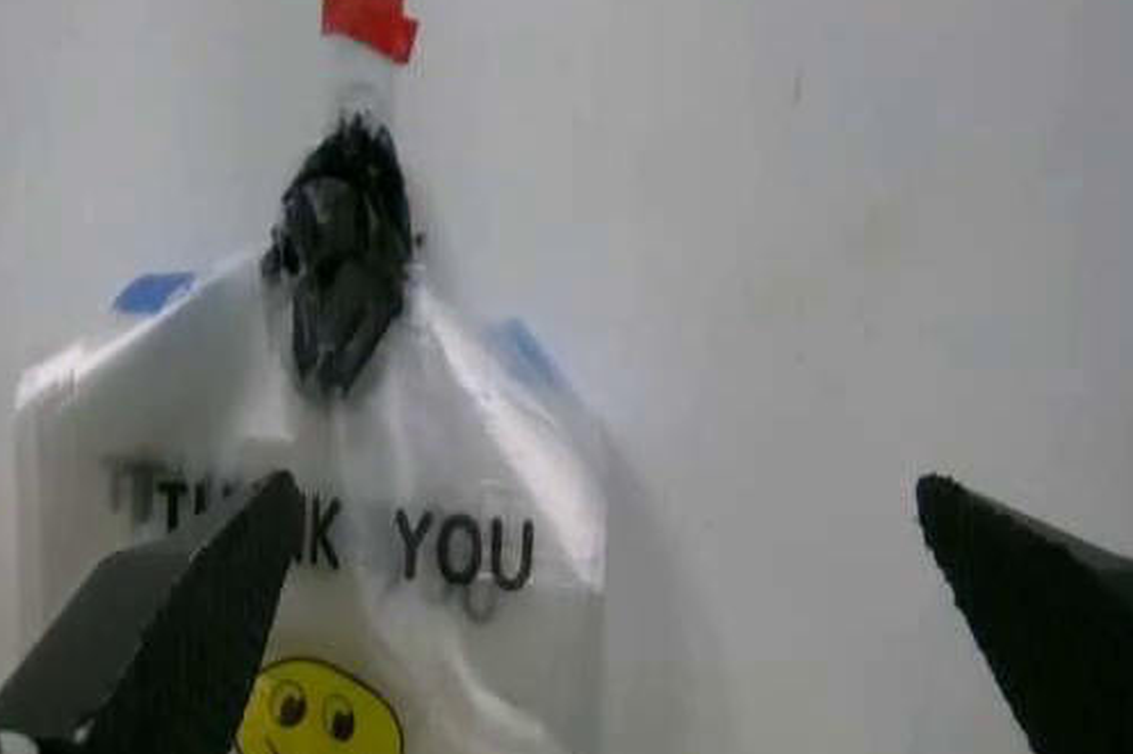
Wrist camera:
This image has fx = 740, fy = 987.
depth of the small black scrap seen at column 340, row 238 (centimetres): 41.6
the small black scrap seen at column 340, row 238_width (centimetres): 7.5
